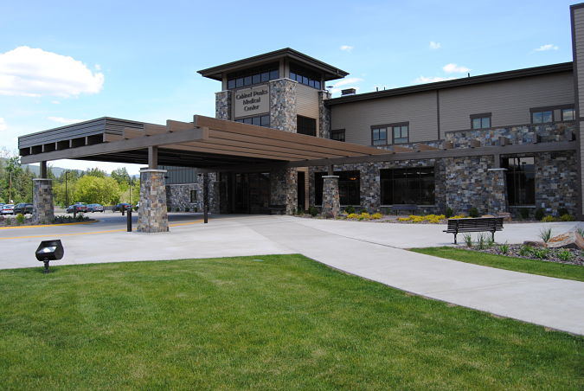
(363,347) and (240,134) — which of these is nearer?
(363,347)

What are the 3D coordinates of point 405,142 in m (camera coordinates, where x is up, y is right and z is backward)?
(4.12, 8.78, -32.31)

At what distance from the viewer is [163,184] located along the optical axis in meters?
19.4

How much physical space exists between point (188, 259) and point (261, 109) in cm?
2465

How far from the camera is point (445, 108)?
30.6m

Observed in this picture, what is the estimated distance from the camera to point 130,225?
19.8 meters

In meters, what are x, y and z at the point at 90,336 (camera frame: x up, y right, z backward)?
(-1.69, -2.43, -5.02)

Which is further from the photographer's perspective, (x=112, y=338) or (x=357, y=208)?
(x=357, y=208)

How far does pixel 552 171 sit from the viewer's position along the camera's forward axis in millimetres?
23281

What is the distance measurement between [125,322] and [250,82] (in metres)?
31.1

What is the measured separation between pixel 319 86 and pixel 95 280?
3114cm

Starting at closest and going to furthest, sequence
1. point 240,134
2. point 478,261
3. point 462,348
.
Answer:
point 462,348 < point 478,261 < point 240,134

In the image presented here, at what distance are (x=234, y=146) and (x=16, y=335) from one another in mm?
17691

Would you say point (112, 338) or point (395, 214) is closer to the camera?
point (112, 338)

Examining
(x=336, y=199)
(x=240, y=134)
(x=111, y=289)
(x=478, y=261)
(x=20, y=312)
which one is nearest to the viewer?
(x=20, y=312)

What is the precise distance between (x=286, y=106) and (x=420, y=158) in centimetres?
1158

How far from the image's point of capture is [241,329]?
5.20 m

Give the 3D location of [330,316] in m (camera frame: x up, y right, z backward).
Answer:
(-1.67, 0.53, -5.77)

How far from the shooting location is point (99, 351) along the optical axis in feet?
14.9

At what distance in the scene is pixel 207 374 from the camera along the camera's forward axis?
156 inches

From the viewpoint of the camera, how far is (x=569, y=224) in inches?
763

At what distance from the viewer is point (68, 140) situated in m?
24.8

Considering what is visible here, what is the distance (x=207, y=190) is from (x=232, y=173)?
368 cm
